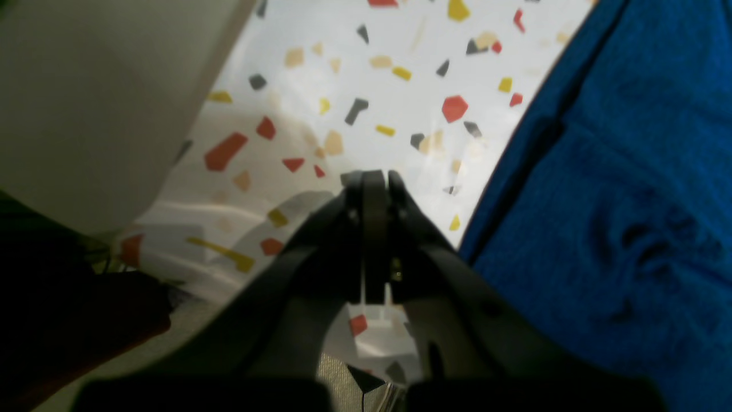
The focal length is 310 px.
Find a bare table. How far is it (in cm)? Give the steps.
Location: (372, 75)
Endpoints: (228, 59), (479, 199)
Size in pixels = √((479 - 228)² + (199 - 59)²) = 287 px
True size ≈ 13.6 cm
Distance from the camera = focal length × true size / size in pixels = 310 × 13.6 / 287 = 14.7 cm
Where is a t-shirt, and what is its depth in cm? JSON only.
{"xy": [629, 229], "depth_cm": 15.9}
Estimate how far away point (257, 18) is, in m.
0.139
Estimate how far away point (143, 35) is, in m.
0.148
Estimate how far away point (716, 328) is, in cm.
16.2
